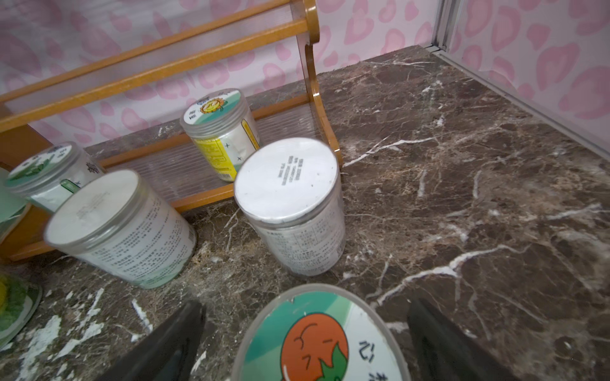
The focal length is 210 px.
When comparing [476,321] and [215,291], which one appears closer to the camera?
[476,321]

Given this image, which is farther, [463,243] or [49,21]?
[49,21]

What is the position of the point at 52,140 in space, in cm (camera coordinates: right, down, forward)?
(-67.4, -12.8, 57.3)

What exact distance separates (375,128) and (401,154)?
69 mm

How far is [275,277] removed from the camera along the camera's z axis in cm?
22.5

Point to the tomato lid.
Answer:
(317,342)

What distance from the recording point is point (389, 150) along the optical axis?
0.303m

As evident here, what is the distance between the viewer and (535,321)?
16.0 centimetres

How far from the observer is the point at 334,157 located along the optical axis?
0.168 m

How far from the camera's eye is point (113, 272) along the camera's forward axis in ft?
0.695

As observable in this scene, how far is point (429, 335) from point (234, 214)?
0.257 metres

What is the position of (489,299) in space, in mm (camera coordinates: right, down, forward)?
(153, 83, 174)

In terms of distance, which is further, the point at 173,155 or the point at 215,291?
the point at 173,155

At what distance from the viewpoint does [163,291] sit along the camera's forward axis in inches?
9.55

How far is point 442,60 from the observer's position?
42.2 centimetres

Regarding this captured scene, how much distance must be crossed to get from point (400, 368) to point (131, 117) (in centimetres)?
72.3

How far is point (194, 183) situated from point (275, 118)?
6.90 inches

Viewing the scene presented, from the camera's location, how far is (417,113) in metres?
0.338
